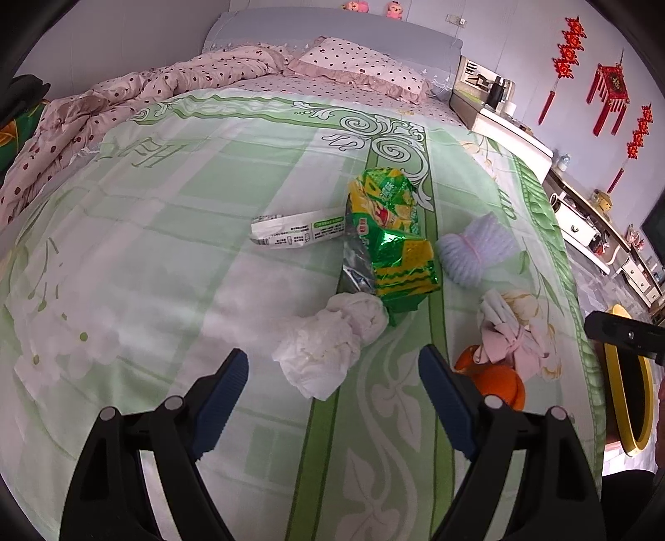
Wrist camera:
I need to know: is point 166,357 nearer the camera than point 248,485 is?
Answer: no
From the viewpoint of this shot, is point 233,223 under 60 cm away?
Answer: yes
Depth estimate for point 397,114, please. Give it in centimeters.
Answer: 43.8 cm
